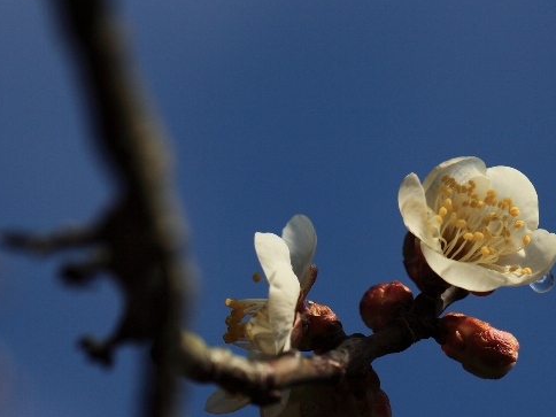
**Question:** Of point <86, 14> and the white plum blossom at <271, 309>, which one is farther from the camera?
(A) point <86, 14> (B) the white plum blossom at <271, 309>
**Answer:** (B) the white plum blossom at <271, 309>

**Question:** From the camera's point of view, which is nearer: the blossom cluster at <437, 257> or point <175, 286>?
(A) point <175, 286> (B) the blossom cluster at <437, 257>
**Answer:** (A) point <175, 286>

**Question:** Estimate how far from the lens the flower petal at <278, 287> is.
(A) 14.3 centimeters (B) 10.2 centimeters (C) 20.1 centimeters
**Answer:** (A) 14.3 centimeters

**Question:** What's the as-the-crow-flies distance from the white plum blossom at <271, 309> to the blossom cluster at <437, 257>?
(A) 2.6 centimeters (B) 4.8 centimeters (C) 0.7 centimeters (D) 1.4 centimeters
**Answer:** (A) 2.6 centimeters

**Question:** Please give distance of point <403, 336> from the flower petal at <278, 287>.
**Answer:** 1.6 centimeters

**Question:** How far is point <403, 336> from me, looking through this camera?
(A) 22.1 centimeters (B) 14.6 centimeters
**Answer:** (B) 14.6 centimeters

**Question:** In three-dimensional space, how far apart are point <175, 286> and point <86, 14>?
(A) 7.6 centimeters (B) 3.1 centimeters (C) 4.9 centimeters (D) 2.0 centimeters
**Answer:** (D) 2.0 centimeters

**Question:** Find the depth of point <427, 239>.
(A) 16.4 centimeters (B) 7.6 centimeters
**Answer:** (A) 16.4 centimeters

